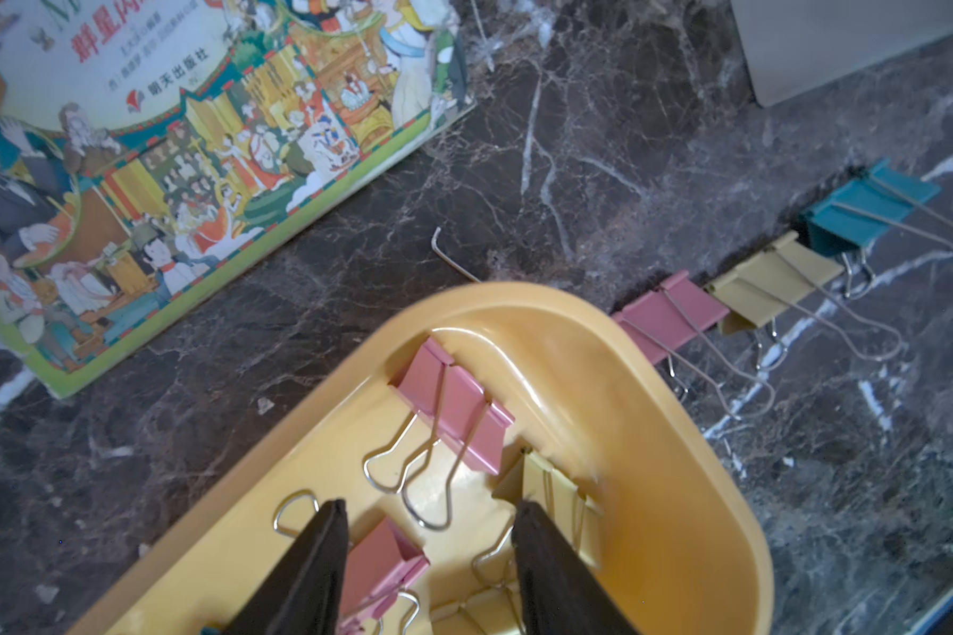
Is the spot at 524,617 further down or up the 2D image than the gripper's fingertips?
down
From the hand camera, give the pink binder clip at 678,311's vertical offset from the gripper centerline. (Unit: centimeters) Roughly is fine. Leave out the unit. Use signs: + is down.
-2
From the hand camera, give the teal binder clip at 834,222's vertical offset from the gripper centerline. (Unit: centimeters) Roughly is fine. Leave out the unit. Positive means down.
-5
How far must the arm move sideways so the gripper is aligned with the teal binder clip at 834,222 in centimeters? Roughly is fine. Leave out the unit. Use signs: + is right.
19
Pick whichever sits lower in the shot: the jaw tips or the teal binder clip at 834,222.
the jaw tips
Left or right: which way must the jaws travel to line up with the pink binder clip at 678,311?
right
